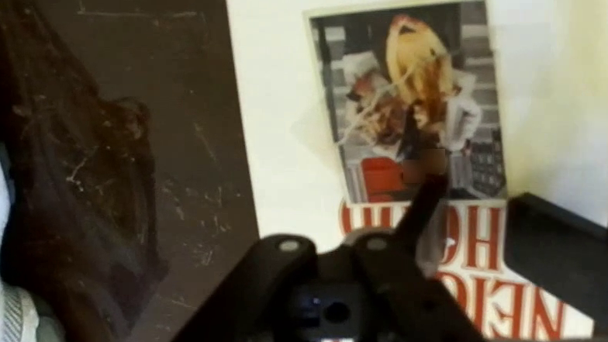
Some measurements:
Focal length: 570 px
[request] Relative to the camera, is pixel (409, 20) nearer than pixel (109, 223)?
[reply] Yes
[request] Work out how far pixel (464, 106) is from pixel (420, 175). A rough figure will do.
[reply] 2 centimeters
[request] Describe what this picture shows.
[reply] A black gripper is held over a pale, book-like cover with a colour picture and large red lettering, beside a scuffed dark brown surface.
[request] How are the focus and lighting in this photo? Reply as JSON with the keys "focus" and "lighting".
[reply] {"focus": "soft and somewhat blurry", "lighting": "bright on the pale surface, dark on the left side"}
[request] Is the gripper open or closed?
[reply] The gripper looks open, with a gap between its black fingers.
